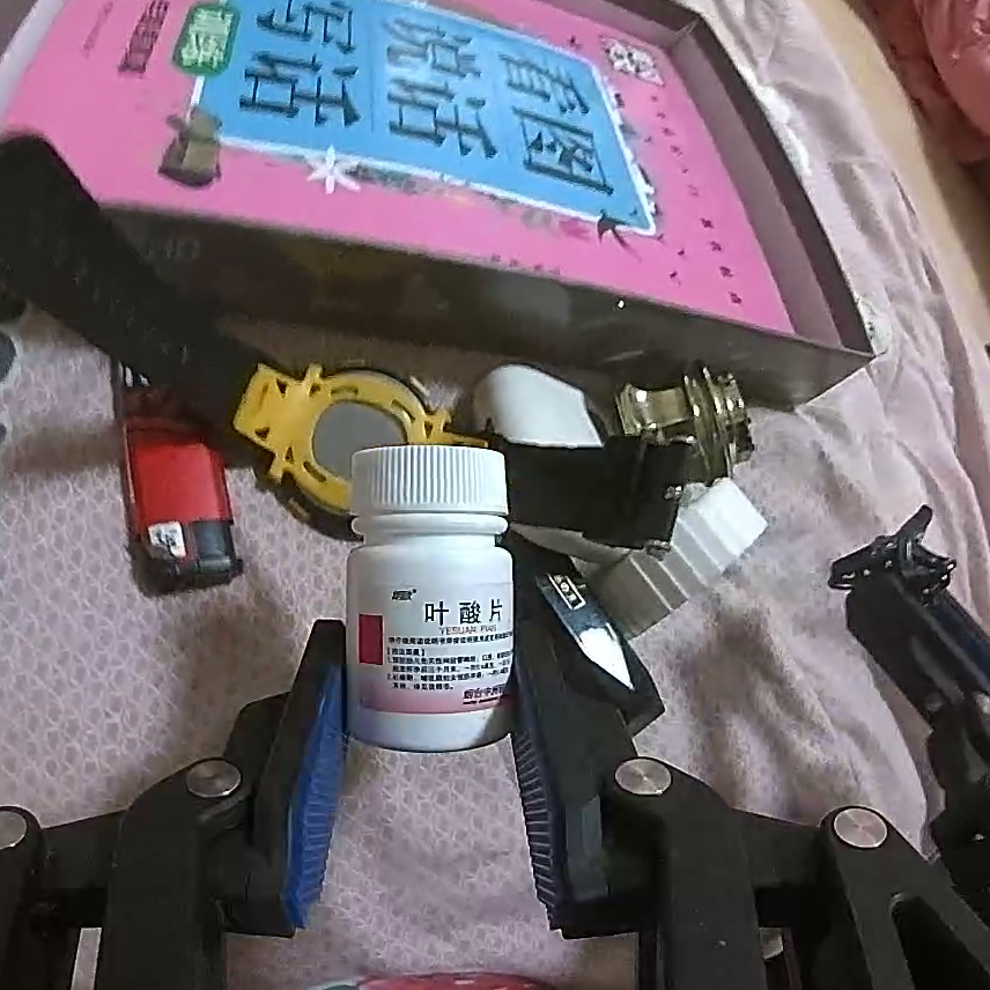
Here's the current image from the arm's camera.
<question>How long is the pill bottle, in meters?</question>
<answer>0.05 meters</answer>
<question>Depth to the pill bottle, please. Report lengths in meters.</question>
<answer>0.10 meters</answer>
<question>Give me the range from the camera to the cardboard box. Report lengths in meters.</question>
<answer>0.25 meters</answer>
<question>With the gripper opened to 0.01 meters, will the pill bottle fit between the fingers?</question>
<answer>no</answer>
